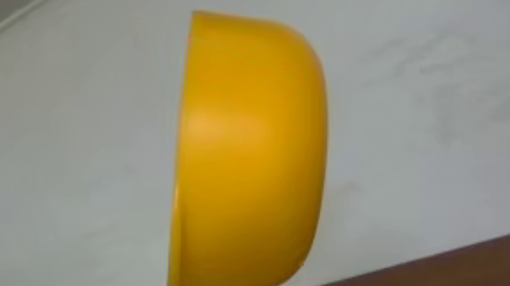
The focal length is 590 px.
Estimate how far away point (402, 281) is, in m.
0.52
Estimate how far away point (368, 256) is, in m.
0.54
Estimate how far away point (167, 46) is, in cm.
46.7
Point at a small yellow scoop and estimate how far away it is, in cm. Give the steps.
Location: (254, 109)
Edges: (175, 176), (321, 189)
Apparent size = sqrt((321 - 175)**2 + (189 - 176)**2) = 147 px
Actual size ~ 2.7 cm
Depth = focal length * actual size / apparent size = 590 * 2.7 / 147 = 10.8 cm
